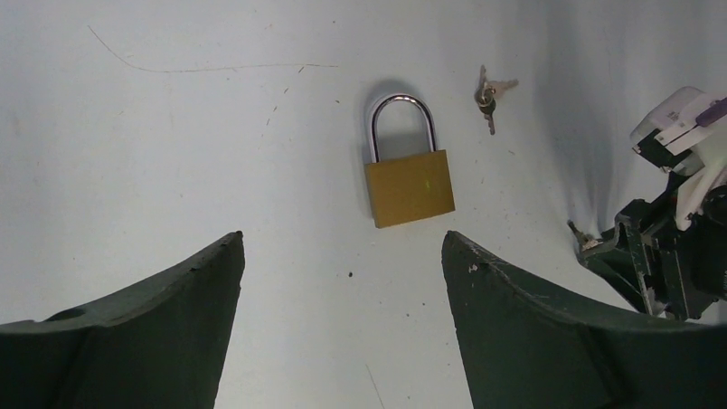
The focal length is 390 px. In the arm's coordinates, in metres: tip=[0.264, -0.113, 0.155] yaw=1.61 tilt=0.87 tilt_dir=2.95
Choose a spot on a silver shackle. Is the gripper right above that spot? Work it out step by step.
Silver shackle: pixel (398, 97)
Going straight down, the gripper lands at: (294, 211)
Offset right in the picture: about 0.082 m
Offset up in the picture: about 0.088 m
Picture right, in the arm's axes = (cos(yaw), sin(yaw)) = (cos(1.61), sin(1.61)) = (-0.039, 0.999)
Picture up, in the arm's axes = (-sin(yaw), cos(yaw)) = (-0.999, -0.039)
Move = offset right * picture right + offset up * picture up = 0.082 * (-0.039, 0.999) + 0.088 * (-0.999, -0.039) = (-0.091, 0.078) m
New position = tip + move = (0.264, -0.113) + (-0.091, 0.078) = (0.173, -0.035) m
Length of the move = sqrt((-0.091)^2 + 0.078^2) = 0.120 m
Lined up (within 0.02 m)? 0.120 >= 0.02, so no
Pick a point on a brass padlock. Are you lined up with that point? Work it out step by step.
Brass padlock: pixel (409, 180)
Going straight down, the gripper lands at: (294, 211)
Offset right in the picture: about 0.085 m
Offset up in the picture: about 0.023 m
Picture right, in the arm's axes = (cos(yaw), sin(yaw)) = (cos(1.61), sin(1.61)) = (-0.039, 0.999)
Picture up, in the arm's axes = (-sin(yaw), cos(yaw)) = (-0.999, -0.039)
Move = offset right * picture right + offset up * picture up = 0.085 * (-0.039, 0.999) + 0.023 * (-0.999, -0.039) = (-0.026, 0.084) m
New position = tip + move = (0.264, -0.113) + (-0.026, 0.084) = (0.238, -0.029) m
Length of the move = sqrt((-0.026)^2 + 0.084^2) = 0.088 m
Lined up (within 0.02 m)? 0.088 >= 0.02, so no
